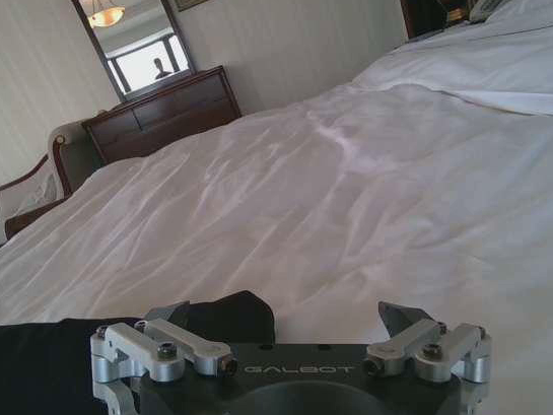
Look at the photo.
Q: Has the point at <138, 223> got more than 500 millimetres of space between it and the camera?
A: yep
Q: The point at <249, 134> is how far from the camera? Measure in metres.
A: approximately 1.234 metres
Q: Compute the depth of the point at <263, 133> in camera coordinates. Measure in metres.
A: approximately 1.172 metres
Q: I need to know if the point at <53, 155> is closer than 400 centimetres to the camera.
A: yep
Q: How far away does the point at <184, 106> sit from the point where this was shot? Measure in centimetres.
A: approximately 301.4 centimetres
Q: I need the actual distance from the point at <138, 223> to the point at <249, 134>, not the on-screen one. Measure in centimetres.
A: approximately 59.8 centimetres
